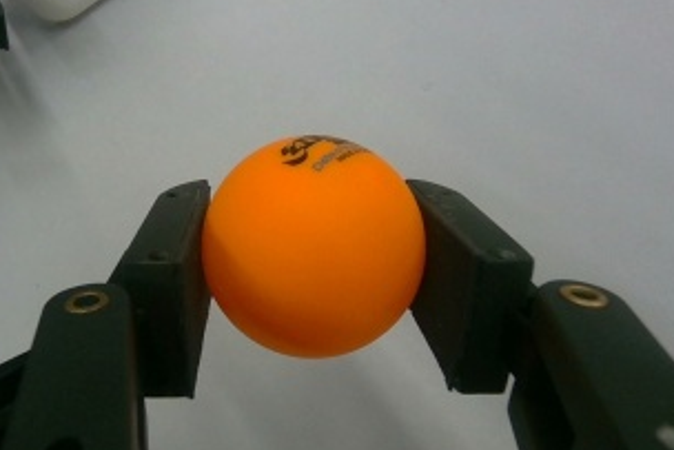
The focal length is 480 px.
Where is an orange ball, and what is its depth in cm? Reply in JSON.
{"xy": [313, 240], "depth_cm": 8.0}
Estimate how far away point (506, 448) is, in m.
0.136
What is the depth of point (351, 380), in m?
0.155
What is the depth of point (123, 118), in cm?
23.7
